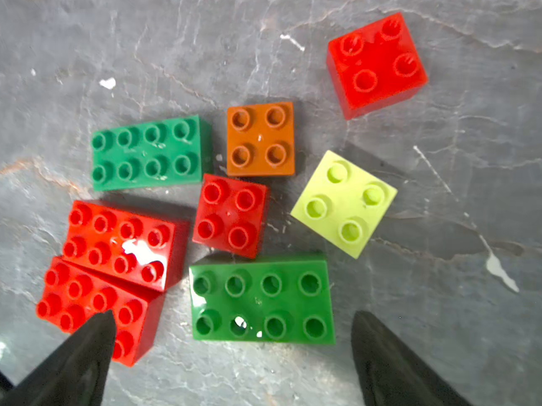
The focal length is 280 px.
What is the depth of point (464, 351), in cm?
11.9
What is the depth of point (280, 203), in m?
0.145
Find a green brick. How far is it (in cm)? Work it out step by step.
Location: (262, 298)
Endpoints: (192, 302), (330, 298)
Apparent size = √((330 − 192)² + (302 − 298)²) = 138 px
Physical size ≈ 6.2 cm
Depth = focal length × physical size ÷ apparent size = 280 × 6.2 ÷ 138 = 12.6 cm
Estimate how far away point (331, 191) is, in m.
0.121
